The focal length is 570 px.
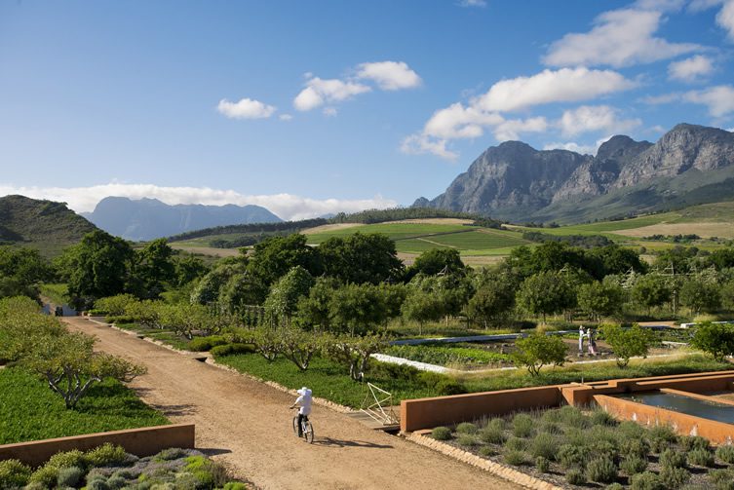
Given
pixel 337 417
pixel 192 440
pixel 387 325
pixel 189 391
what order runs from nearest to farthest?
1. pixel 192 440
2. pixel 337 417
3. pixel 189 391
4. pixel 387 325

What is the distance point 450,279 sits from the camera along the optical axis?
50.3 metres

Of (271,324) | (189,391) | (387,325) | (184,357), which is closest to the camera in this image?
(189,391)

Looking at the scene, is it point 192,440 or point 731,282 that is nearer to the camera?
point 192,440

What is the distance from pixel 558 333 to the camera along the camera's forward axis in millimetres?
37250

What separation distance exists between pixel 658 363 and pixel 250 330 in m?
20.4

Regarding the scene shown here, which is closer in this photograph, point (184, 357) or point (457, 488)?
point (457, 488)

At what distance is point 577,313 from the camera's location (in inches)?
2028

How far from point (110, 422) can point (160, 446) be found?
295 cm

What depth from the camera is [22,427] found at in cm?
1423

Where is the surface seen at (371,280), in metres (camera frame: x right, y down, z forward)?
(0.56, 4.00, 65.06)

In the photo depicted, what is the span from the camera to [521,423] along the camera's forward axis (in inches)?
563

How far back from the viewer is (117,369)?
1659cm

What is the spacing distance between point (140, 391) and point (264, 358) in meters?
6.76

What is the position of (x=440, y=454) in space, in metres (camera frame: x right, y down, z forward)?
(1.70, 4.87, 13.26)

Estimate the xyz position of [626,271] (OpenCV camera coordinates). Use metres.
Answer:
(33.62, 3.41, 73.94)

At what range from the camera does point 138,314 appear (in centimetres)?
4116

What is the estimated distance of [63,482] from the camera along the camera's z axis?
1060 cm

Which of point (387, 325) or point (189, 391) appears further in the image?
point (387, 325)

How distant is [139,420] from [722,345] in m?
24.4

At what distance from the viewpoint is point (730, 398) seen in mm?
19844

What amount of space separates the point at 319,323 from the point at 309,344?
45.8 feet

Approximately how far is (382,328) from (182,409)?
23669 millimetres
